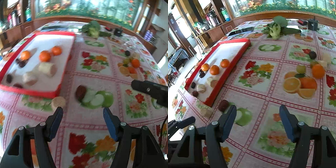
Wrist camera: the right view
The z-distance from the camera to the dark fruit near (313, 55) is 0.194m.
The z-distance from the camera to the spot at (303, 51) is 0.233m.
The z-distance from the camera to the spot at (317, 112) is 0.131m.
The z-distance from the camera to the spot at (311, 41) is 0.250m.
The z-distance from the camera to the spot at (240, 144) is 0.143m.
